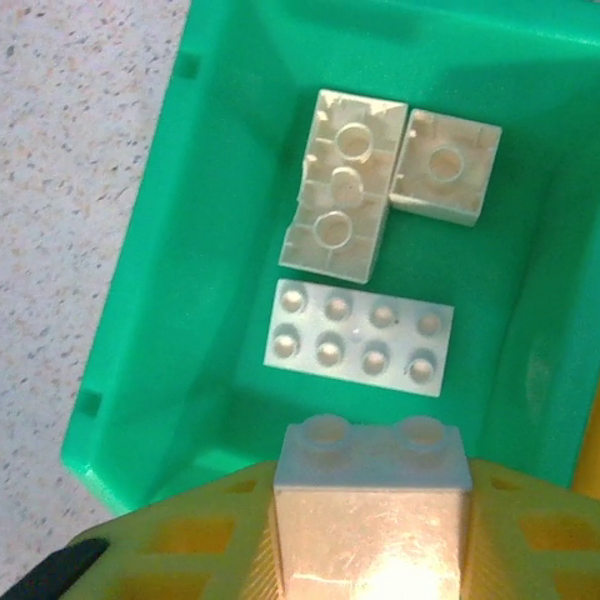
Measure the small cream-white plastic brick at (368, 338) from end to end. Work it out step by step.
Real size ≈ 6.3 cm
Opposite edges: (270, 322), (446, 352)
Apparent size = √((446 - 270)² + (352 - 322)²) = 179 px
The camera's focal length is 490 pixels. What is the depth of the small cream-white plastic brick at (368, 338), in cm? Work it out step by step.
Depth = focal length · real size / apparent size = 490 · 6.3 / 179 = 17.2 cm
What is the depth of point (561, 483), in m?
0.107
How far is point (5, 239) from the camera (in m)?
0.215
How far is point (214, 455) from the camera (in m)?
0.189
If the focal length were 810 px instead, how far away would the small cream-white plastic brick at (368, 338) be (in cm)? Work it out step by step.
Depth = focal length · real size / apparent size = 810 · 6.3 / 179 = 28.5 cm
